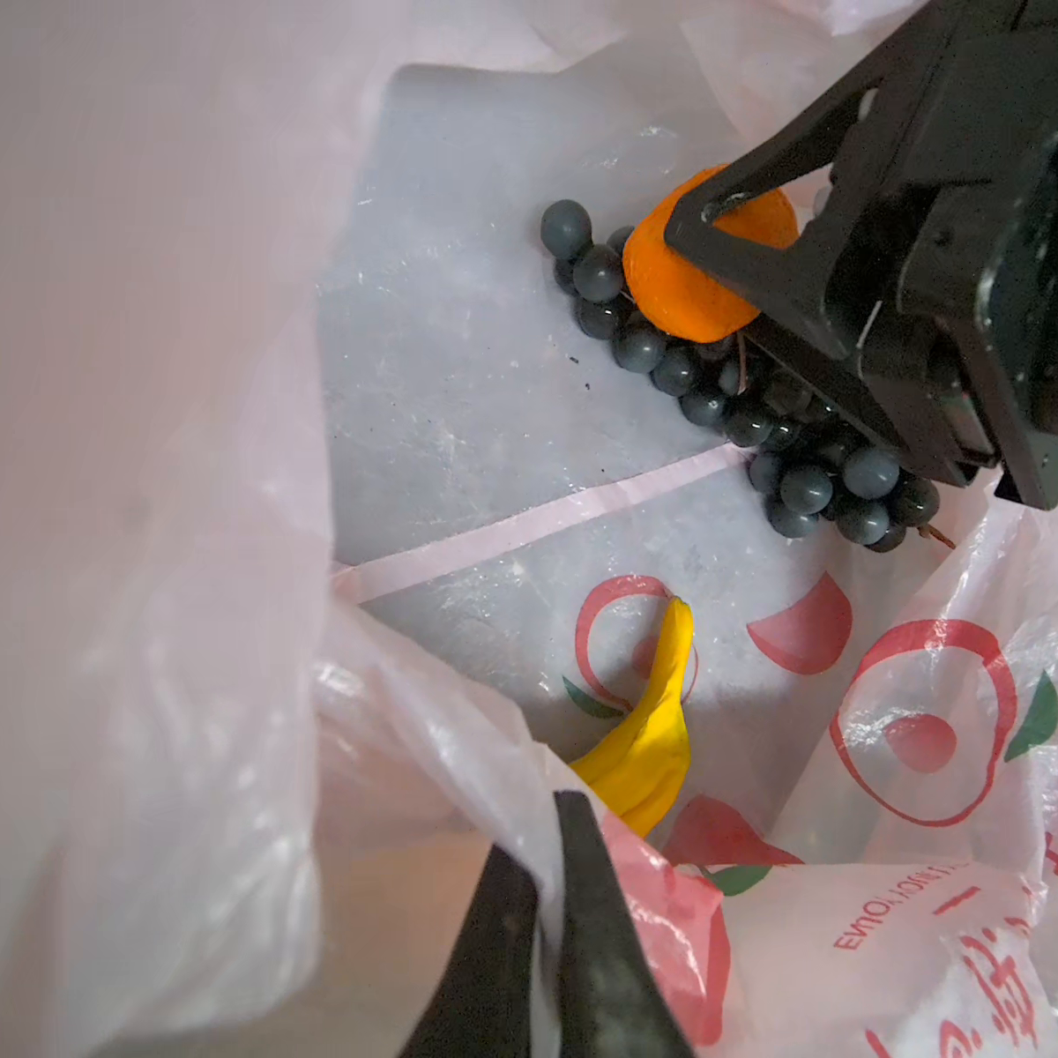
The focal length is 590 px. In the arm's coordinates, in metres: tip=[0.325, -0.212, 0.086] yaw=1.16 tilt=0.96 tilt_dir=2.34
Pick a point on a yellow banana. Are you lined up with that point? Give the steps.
Yellow banana: at (646, 724)
Going straight down, the gripper lands at: (402, 827)
Gap right in the image ≈ 0.069 m
Gap up in the image ≈ 0.025 m
Image right, in the arm's axes = (cos(yaw), sin(yaw)) = (cos(1.16), sin(1.16)) = (0.399, 0.917)
Image up, in the arm's axes = (-sin(yaw), cos(yaw)) = (-0.917, 0.399)
Move = gap right × image right + gap up × image up = 0.069 × (0.399, 0.917) + 0.025 × (-0.917, 0.399) = (0.005, 0.073) m
New position = tip + move = (0.325, -0.212) + (0.005, 0.073) = (0.330, -0.139) m
Length of the move = √(0.005² + 0.073²) = 0.073 m
Lined up (within 0.02 m)? 0.073 ≥ 0.02, so no
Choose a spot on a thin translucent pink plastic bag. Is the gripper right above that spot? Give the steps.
Thin translucent pink plastic bag: at (939, 915)
Going straight down, the gripper lands at: (402, 827)
Gap right in the image ≈ 0.099 m
Gap up in the image ≈ -0.016 m
Image right, in the arm's axes = (cos(yaw), sin(yaw)) = (cos(1.16), sin(1.16)) = (0.399, 0.917)
Image up, in the arm's axes = (-sin(yaw), cos(yaw)) = (-0.917, 0.399)
Move = gap right × image right + gap up × image up = 0.099 × (0.399, 0.917) + (-0.016) × (-0.917, 0.399) = (0.054, 0.084) m
New position = tip + move = (0.325, -0.212) + (0.054, 0.084) = (0.379, -0.128) m
Length of the move = √(0.054² + 0.084²) = 0.100 m
Lined up (within 0.02 m)? 0.100 ≥ 0.02, so no
